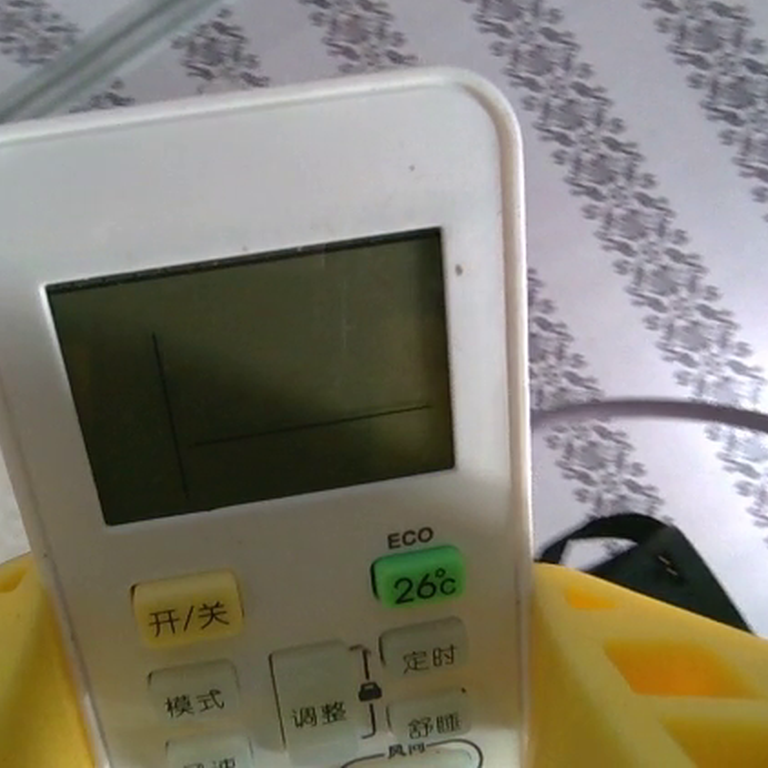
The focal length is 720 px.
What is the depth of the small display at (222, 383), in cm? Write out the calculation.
Physical size ≈ 3.8 cm
Endpoints: (75, 406), (446, 350)
Size in pixels = sqrt((446 - 75)^2 + (406 - 350)^2) = 375 px
Depth = focal length * physical size / size in pixels = 720 * 3.8 / 375 = 7.3 cm
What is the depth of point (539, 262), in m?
0.69
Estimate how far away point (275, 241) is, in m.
0.07
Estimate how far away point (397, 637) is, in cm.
8.2
